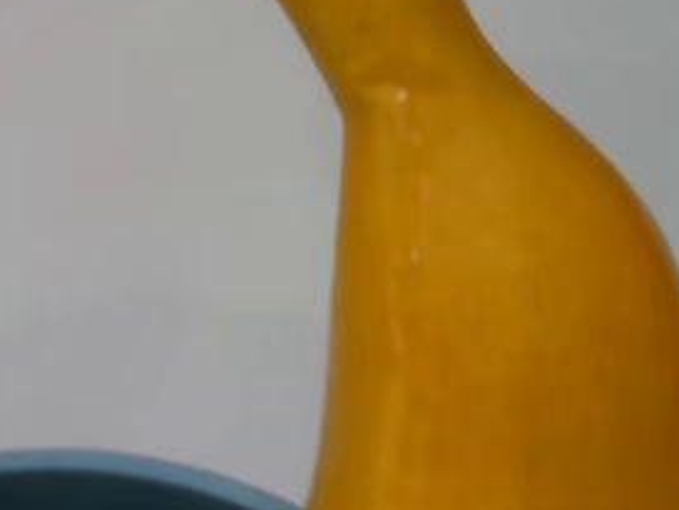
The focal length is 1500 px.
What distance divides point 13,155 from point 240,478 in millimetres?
139

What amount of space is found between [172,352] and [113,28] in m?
0.129

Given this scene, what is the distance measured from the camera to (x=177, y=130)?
42.9 centimetres

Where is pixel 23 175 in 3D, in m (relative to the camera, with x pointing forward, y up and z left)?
(0.434, 0.023, 0.092)

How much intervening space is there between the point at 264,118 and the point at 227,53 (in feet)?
0.102

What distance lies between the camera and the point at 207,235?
0.403 m

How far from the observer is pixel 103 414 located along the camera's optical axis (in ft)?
1.229

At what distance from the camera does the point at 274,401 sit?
1.195 ft

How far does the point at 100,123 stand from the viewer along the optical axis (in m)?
0.439

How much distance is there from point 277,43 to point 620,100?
0.104 metres

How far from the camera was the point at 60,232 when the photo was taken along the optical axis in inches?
16.39

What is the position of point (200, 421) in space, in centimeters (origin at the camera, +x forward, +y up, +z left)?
(36.6, -4.1, 3.4)

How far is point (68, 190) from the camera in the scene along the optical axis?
42.5 centimetres

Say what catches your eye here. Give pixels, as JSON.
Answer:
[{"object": "banana", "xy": [506, 399]}]

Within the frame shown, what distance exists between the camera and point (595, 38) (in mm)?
412
